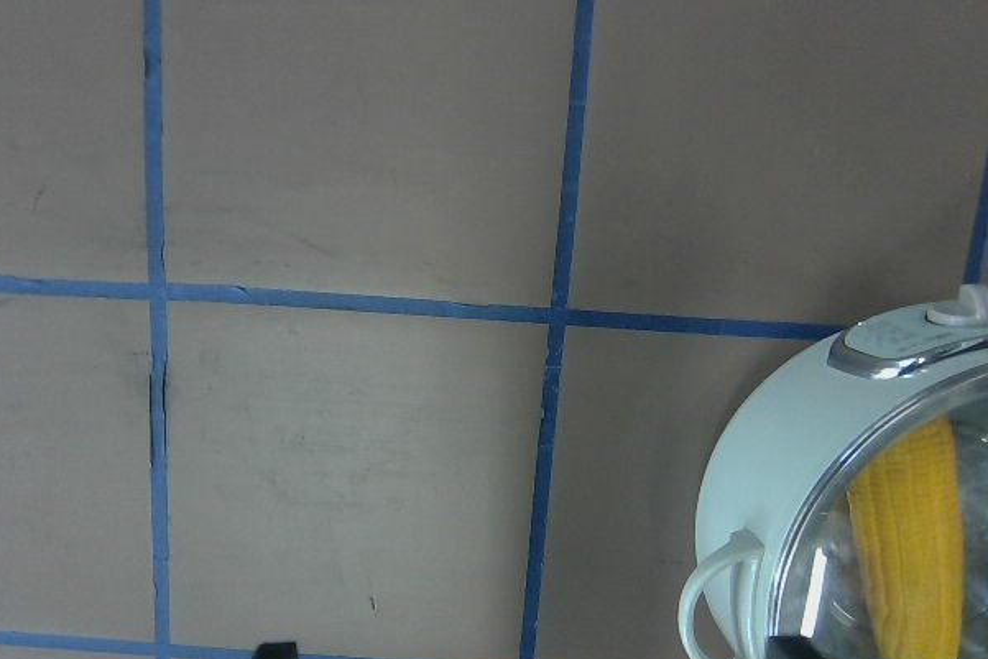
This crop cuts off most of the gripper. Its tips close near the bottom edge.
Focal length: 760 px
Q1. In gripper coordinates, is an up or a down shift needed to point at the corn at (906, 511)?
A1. Down.

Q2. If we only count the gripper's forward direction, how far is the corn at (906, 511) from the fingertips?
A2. 21.5 centimeters.

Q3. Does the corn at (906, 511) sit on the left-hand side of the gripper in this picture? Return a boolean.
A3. False

